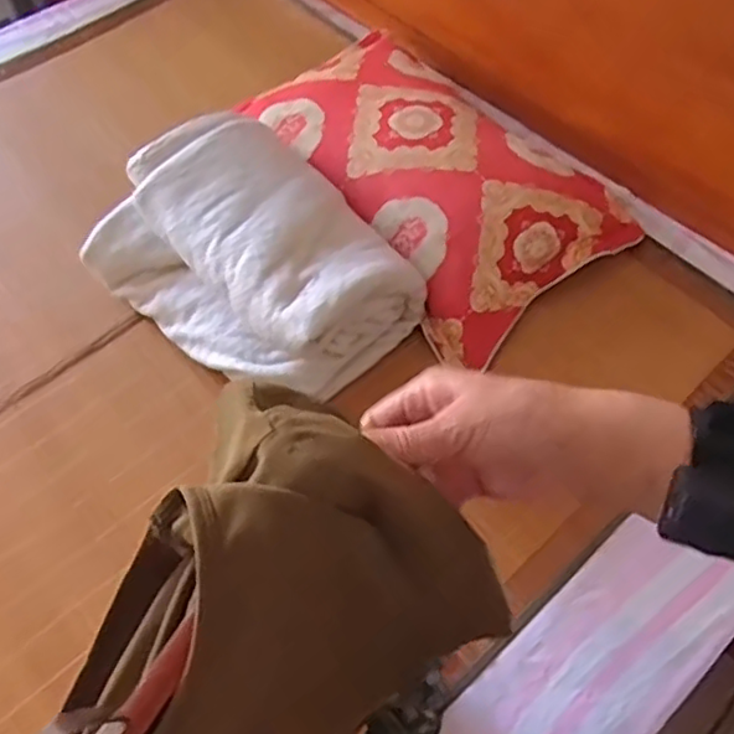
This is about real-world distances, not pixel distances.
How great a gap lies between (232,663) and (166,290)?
0.89m

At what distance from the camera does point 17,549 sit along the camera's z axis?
100.3 cm

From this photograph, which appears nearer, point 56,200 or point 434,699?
point 434,699

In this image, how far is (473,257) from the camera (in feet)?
3.72

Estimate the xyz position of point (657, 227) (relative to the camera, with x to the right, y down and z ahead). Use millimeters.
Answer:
(493, -236, 1272)

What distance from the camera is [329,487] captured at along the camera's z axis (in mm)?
331

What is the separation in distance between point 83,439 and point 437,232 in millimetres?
606

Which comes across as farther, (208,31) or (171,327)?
(208,31)

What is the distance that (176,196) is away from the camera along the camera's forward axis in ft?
3.56

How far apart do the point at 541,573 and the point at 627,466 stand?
26.92 inches

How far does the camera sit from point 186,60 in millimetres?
1593

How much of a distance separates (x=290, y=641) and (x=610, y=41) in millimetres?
1181

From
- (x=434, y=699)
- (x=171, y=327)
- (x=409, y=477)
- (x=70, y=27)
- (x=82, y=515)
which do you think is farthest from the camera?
(x=70, y=27)

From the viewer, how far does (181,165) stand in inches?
42.60

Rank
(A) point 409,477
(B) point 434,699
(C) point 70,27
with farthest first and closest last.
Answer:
(C) point 70,27, (B) point 434,699, (A) point 409,477

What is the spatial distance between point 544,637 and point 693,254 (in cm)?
69.3

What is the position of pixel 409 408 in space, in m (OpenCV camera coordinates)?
(0.024, 0.023, 0.417)

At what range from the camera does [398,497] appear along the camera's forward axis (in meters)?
0.35

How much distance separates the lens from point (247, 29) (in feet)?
5.20

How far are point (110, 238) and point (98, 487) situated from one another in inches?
14.51

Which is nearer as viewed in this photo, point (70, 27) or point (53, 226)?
point (53, 226)

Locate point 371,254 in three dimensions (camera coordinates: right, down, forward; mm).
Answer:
(6, -158, 1055)

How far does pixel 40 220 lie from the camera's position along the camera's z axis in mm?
1338
